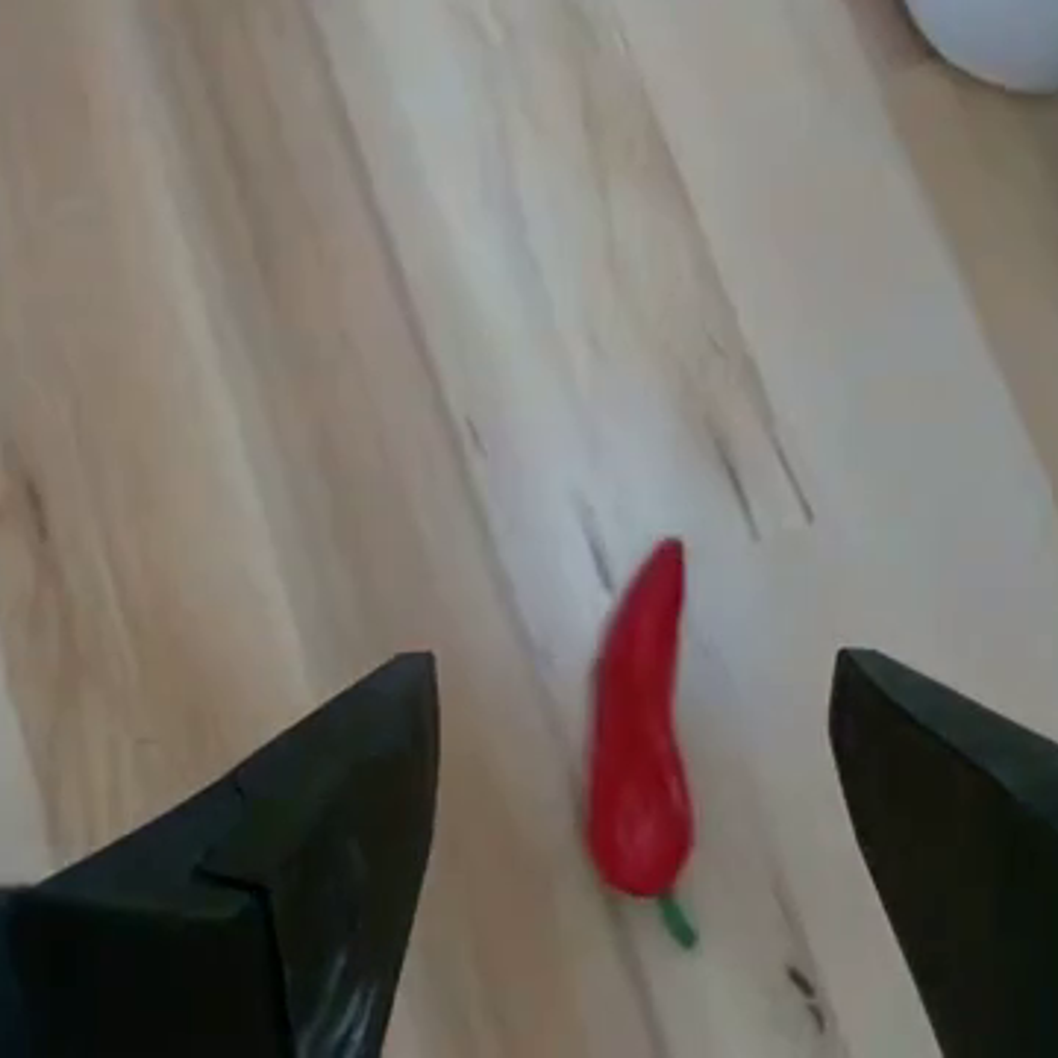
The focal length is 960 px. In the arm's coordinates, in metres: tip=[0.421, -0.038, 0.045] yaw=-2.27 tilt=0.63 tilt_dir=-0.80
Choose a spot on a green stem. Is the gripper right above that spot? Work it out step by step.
Green stem: at (674, 915)
Spot straight below the gripper: (592, 724)
Offset right in the picture: about 0.014 m
Offset up in the picture: about -0.029 m
Picture right, in the arm's axes = (cos(yaw), sin(yaw)) = (cos(-2.27), sin(-2.27)) = (-0.644, -0.765)
Picture up, in the arm's axes = (-sin(yaw), cos(yaw)) = (0.765, -0.644)
Move = offset right * picture right + offset up * picture up = 0.014 * (-0.644, -0.765) + (-0.029) * (0.765, -0.644) = (-0.031, 0.008) m
Goal = tip + move = (0.421, -0.038) + (-0.031, 0.008) = (0.390, -0.030) m
Distance to move = sqrt((-0.031)^2 + 0.008^2) = 0.032 m
Lined up (within 0.02 m)? 0.032 >= 0.02, so no
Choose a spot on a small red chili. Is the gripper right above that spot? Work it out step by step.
Small red chili: at (636, 777)
Spot straight below the gripper: (592, 724)
Offset right in the picture: about 0.006 m
Offset up in the picture: about -0.008 m
Picture right, in the arm's axes = (cos(yaw), sin(yaw)) = (cos(-2.27), sin(-2.27)) = (-0.644, -0.765)
Picture up, in the arm's axes = (-sin(yaw), cos(yaw)) = (0.765, -0.644)
Move = offset right * picture right + offset up * picture up = 0.006 * (-0.644, -0.765) + (-0.008) * (0.765, -0.644) = (-0.010, 0.001) m
Goal = tip + move = (0.421, -0.038) + (-0.010, 0.001) = (0.411, -0.037) m
Distance to move = sqrt((-0.010)^2 + 0.001^2) = 0.010 m
Lined up (within 0.02 m)? 0.010 < 0.02, so yes
